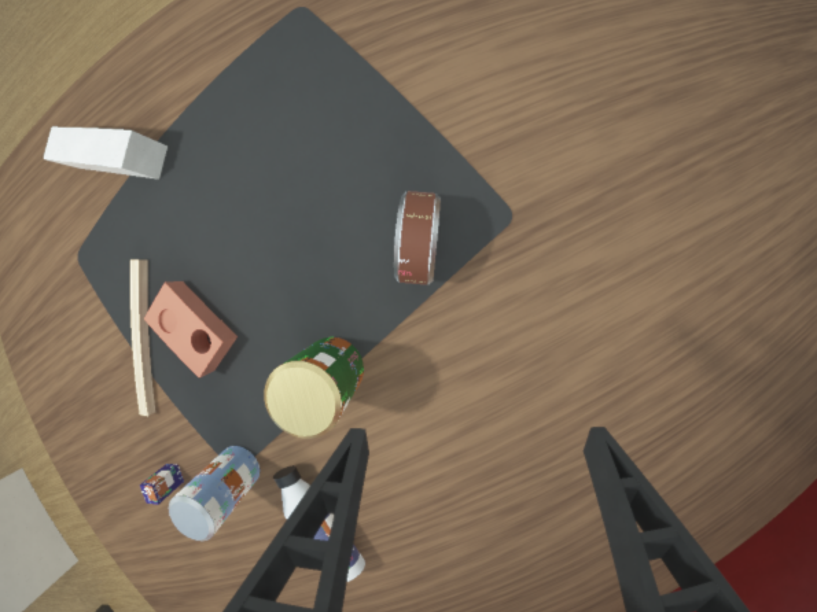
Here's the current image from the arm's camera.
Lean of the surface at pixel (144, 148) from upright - 0 degrees
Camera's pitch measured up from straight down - 6 degrees
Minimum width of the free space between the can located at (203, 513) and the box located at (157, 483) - 7.6 cm
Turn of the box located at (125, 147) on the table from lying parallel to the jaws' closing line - 12 degrees
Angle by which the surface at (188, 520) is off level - 0 degrees
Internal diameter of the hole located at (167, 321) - 2.7 cm
